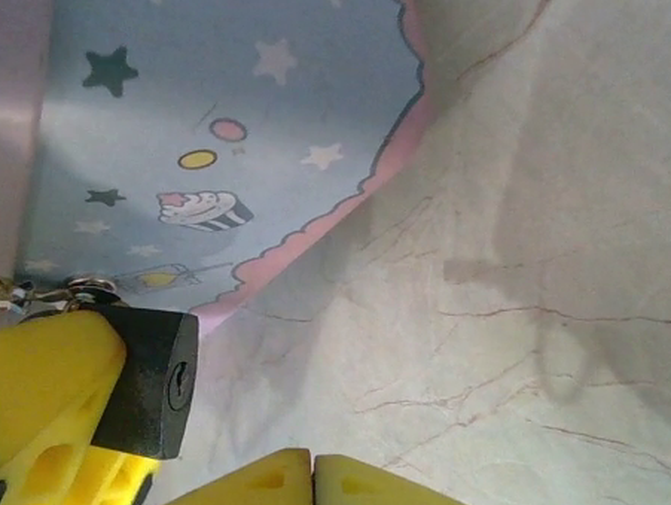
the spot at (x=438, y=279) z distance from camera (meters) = 0.14
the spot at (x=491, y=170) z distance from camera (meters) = 0.12
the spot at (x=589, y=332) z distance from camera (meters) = 0.11
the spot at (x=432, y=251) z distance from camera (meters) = 0.14
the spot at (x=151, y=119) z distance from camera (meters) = 0.09
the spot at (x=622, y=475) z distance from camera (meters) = 0.11
